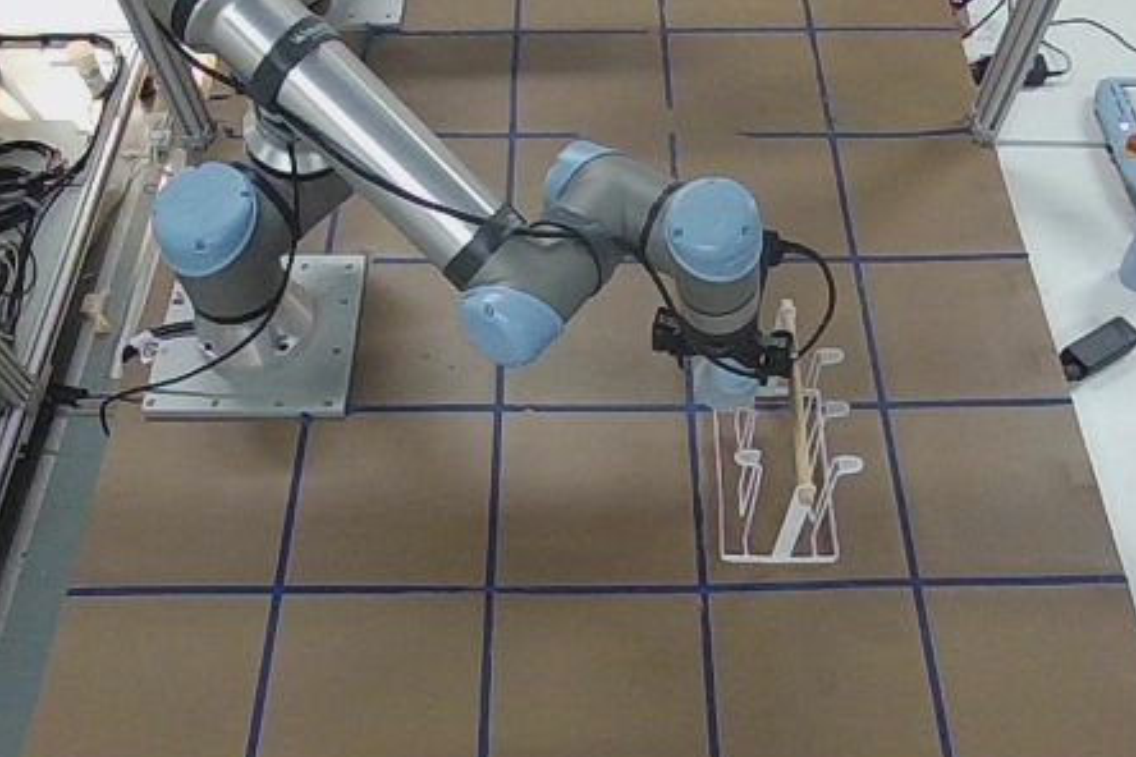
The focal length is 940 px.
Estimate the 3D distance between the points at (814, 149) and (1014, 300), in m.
0.37
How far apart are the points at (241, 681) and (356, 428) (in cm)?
33.0
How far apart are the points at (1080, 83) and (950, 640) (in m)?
1.08
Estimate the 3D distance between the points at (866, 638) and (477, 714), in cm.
42.8
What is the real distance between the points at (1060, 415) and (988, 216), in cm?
33.3
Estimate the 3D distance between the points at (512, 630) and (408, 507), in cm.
20.0
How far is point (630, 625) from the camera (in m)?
1.04
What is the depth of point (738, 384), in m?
1.02
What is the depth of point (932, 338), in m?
1.23
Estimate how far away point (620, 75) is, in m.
1.49
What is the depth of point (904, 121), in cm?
142.7
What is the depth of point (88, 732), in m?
0.98
